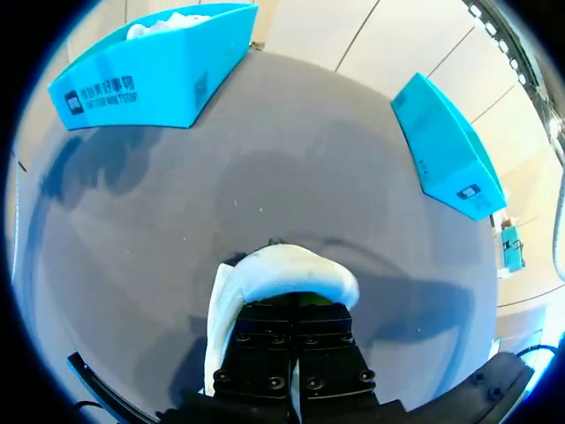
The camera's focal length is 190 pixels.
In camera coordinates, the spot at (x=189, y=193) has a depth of 0.173 m.
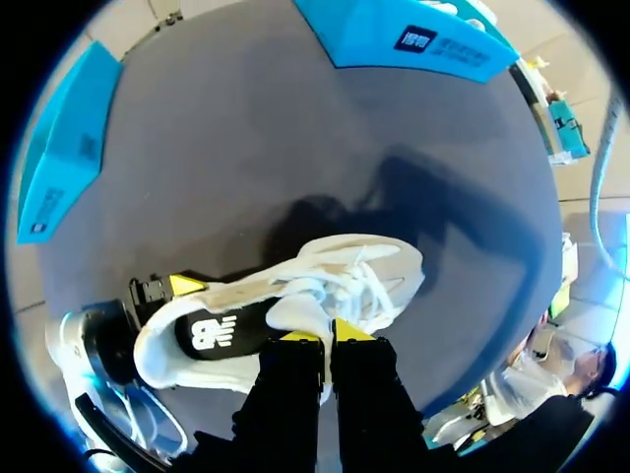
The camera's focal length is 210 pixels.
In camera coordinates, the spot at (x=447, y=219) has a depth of 0.251 m.
